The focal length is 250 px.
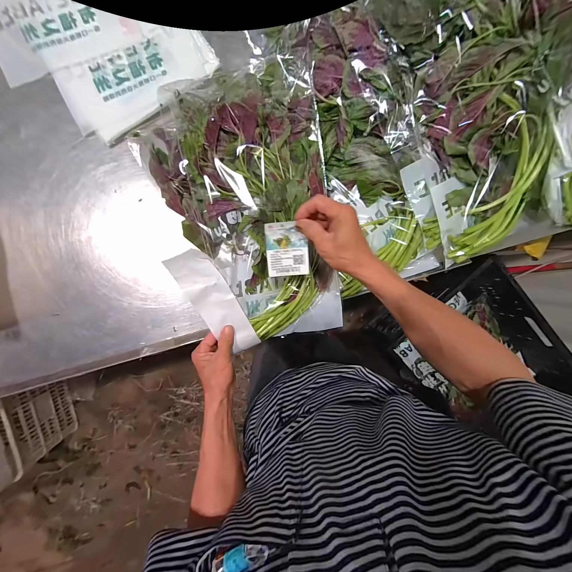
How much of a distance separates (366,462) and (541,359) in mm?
1025

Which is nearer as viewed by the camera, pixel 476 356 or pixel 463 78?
pixel 476 356

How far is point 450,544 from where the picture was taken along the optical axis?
0.497 ft

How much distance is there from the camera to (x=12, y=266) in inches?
17.87

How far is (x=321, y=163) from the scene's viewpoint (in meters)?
0.419

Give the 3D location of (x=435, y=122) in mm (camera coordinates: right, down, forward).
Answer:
(233, -254, 383)

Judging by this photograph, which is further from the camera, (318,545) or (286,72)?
(286,72)

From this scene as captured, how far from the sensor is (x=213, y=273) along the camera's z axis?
39.4 cm

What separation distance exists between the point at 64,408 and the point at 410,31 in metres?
1.778

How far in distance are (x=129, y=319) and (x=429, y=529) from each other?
522 mm

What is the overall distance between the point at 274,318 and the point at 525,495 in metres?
0.343

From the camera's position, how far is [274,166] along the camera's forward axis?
39.1 centimetres

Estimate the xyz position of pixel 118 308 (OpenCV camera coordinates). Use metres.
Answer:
(-0.325, 0.043, 0.477)

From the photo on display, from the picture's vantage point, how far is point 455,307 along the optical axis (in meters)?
0.832

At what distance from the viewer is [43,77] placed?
0.438 metres

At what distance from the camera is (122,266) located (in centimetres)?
47.4

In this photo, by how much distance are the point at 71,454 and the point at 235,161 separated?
5.589 ft

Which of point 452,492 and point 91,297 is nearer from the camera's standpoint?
point 452,492

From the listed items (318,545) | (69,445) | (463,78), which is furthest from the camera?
(69,445)

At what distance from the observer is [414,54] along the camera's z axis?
35.3 centimetres

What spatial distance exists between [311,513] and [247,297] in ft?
0.982

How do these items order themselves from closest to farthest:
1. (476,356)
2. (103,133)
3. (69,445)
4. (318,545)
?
1. (318,545)
2. (476,356)
3. (103,133)
4. (69,445)

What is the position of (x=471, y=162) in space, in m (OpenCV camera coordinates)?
(0.294, -0.195, 0.389)
